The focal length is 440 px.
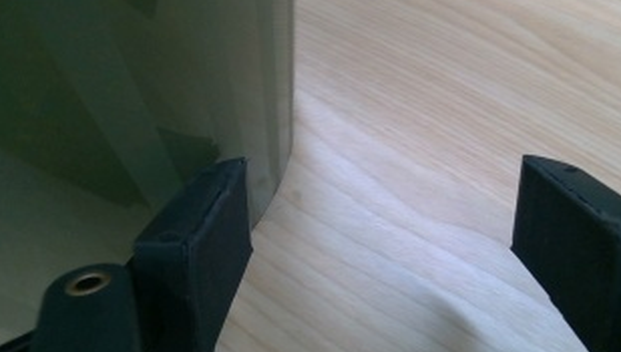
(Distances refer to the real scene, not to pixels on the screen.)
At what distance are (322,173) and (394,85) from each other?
51 mm

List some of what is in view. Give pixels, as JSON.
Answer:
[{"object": "bucket wall", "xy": [99, 61]}]

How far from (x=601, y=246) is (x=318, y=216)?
87mm

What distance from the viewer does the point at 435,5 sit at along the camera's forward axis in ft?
0.66

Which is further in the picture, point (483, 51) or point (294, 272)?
point (483, 51)

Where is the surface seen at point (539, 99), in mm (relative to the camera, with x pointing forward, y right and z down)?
(165, 91, -30)

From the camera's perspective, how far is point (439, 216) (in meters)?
0.14

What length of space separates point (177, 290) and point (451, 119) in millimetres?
125

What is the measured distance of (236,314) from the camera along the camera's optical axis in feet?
0.41

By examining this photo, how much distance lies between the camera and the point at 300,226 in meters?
0.14

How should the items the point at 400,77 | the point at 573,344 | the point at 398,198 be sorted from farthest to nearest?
the point at 400,77, the point at 398,198, the point at 573,344

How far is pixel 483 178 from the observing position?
147 millimetres

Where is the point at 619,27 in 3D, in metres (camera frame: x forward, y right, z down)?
(0.187, 0.143, -0.068)

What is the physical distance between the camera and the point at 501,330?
0.391 ft

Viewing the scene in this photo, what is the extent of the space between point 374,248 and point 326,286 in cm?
1.9

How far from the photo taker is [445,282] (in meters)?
0.13

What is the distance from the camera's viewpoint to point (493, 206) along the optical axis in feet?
0.46

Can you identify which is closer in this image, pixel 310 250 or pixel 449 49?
pixel 310 250
